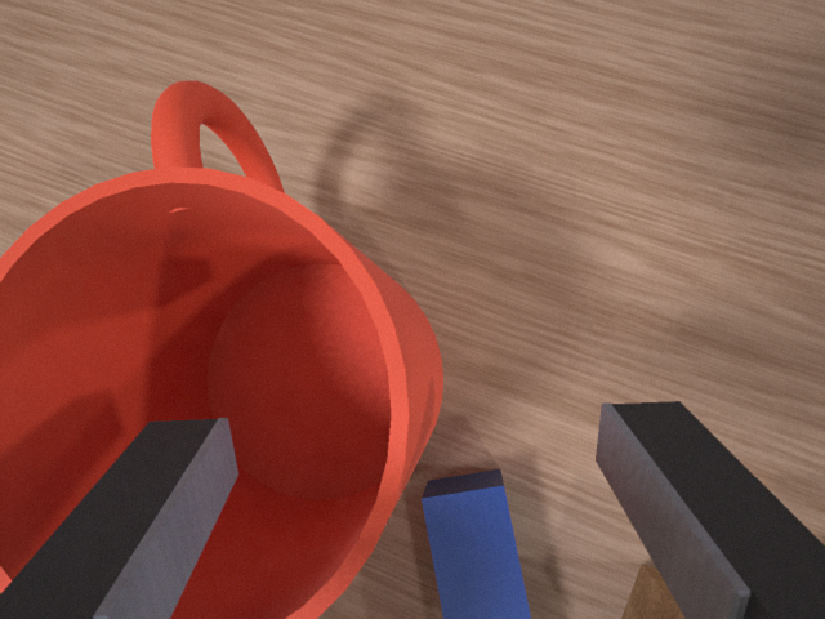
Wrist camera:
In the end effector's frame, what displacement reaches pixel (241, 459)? left by 6.1 cm, then down by 5.5 cm, then forward by 6.6 cm
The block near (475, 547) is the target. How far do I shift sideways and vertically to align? right by 1.9 cm, then down by 6.1 cm
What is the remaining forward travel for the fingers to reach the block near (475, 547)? approx. 3.2 cm
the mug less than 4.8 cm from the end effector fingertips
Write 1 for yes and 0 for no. 0
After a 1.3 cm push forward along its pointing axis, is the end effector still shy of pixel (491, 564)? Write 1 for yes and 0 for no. 1
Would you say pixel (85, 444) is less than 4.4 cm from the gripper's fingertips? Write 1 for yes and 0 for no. 0
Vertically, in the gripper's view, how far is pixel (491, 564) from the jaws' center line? down by 6.5 cm
